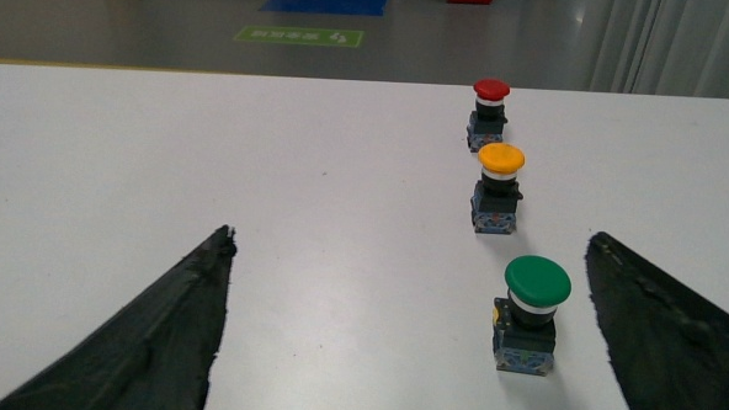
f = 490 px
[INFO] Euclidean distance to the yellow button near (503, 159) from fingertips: 31.4 centimetres.
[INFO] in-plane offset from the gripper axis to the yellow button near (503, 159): 10.6 centimetres to the right, 14.5 centimetres down.
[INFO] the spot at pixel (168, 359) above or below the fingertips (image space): Below.
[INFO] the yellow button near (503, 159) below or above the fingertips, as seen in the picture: Above.
